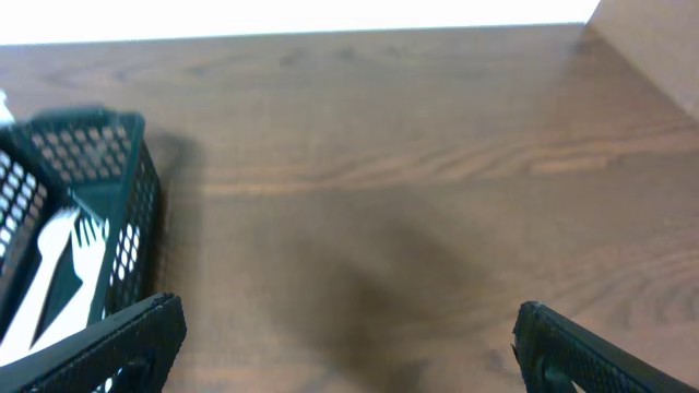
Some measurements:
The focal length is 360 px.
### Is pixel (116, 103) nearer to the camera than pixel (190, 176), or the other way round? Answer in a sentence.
Pixel (190, 176) is closer.

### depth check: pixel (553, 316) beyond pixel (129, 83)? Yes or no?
no

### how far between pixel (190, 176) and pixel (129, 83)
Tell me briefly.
Roughly 21.5 cm.

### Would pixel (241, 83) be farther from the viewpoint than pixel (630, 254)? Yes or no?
yes

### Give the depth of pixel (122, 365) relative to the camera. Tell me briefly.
About 7.1 cm from the camera.

